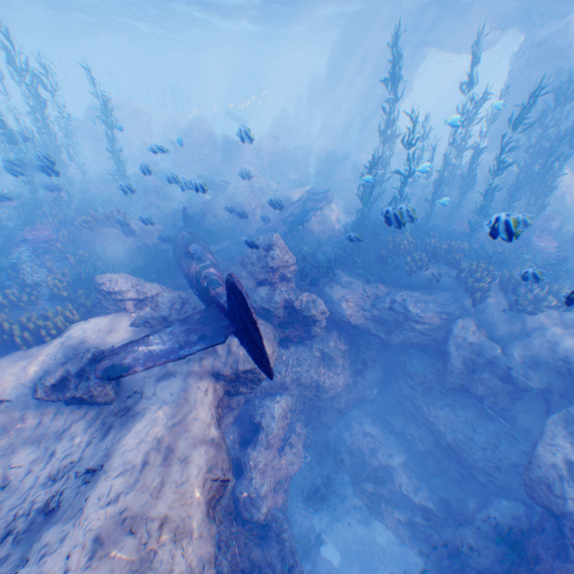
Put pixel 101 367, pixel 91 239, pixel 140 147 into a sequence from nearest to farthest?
pixel 101 367 → pixel 91 239 → pixel 140 147

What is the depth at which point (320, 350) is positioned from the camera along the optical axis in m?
10.2

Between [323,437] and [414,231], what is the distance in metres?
9.97

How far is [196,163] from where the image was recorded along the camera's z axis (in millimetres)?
23344

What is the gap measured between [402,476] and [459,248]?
9.27 m

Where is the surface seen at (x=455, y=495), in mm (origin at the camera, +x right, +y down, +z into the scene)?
(5923, 7345, 10109)

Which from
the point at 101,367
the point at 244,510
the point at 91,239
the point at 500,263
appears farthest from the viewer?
the point at 91,239

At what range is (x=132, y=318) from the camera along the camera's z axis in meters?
8.20

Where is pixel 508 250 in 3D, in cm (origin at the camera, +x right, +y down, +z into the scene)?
(926, -152, 1202)

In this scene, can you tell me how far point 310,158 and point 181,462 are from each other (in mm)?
23912

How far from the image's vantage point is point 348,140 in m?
30.8

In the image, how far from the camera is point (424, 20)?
21766mm

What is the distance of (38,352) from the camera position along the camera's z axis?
271 inches

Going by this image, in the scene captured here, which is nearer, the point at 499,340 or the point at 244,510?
the point at 244,510

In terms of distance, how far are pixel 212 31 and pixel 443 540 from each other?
166ft

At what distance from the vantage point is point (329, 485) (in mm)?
16250

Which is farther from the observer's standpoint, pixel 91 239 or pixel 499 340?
pixel 91 239

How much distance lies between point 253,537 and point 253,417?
2935 millimetres

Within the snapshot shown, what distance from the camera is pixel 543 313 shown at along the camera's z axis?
918 cm

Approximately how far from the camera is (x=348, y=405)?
37.8ft

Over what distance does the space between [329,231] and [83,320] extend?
10.8 m

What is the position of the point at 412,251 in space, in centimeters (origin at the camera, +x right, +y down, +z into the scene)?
(548, -155, 1258)
